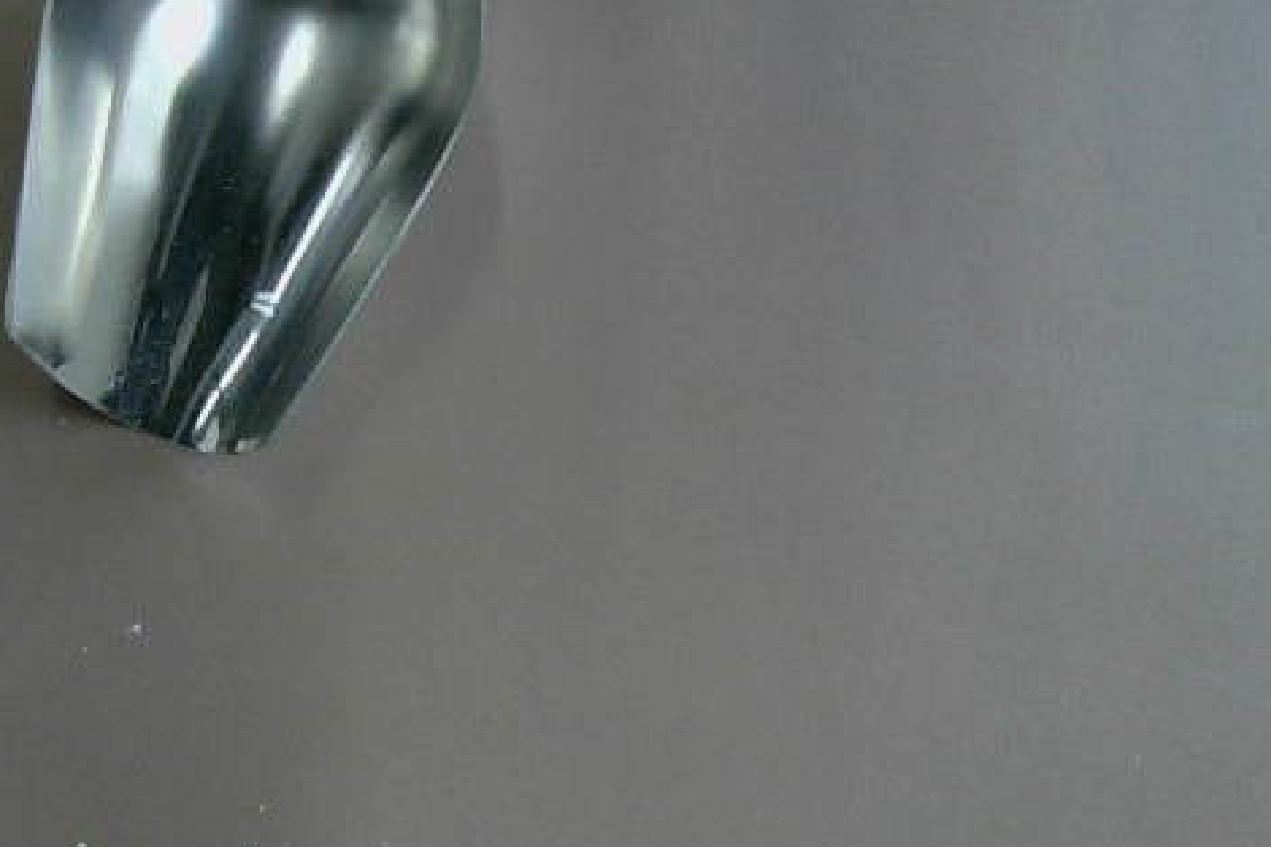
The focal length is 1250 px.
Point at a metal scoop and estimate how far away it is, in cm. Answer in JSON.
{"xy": [260, 25], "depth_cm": 28.5}
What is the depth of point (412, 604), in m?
0.31
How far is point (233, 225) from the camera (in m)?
0.29
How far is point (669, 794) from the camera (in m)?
0.31
